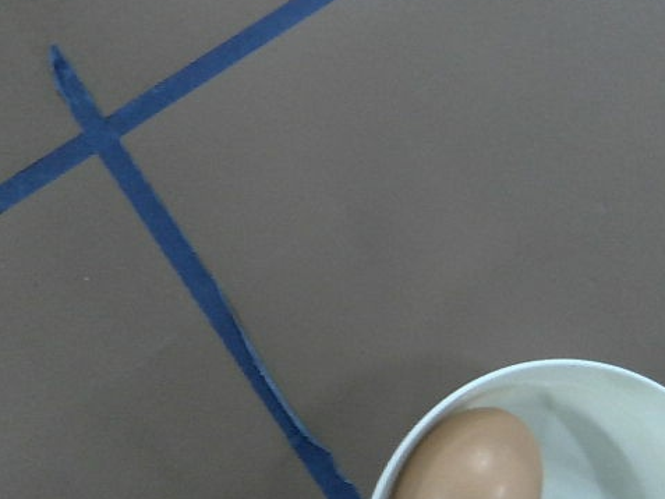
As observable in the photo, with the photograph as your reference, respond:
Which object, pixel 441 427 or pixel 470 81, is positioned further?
pixel 470 81

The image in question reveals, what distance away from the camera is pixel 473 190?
0.801 feet

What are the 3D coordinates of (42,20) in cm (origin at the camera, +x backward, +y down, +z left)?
(-25.7, -8.9, 11.2)

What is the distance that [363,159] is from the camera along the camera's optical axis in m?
0.25

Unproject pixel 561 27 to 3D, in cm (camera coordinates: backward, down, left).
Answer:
(-25.4, -9.0, -9.2)

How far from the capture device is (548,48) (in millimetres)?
252

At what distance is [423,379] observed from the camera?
0.767 feet

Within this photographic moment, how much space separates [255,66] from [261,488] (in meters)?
0.16

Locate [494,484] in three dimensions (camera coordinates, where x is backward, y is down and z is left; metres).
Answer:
(-0.191, 0.069, -0.048)

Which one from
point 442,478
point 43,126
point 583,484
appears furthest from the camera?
point 43,126

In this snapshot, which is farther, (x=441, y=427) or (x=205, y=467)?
(x=205, y=467)

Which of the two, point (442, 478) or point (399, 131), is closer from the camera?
point (442, 478)

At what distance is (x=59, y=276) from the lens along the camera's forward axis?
0.24 m

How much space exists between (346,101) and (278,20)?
0.04m

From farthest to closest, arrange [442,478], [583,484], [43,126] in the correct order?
[43,126] → [583,484] → [442,478]

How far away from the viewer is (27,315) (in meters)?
0.24

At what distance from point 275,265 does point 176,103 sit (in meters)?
0.07

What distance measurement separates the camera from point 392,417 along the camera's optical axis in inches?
9.12

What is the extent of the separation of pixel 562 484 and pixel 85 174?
205 millimetres

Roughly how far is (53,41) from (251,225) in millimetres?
106

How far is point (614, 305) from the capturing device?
0.24 m

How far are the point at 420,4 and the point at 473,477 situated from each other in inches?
7.01

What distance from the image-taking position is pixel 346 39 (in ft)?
0.83
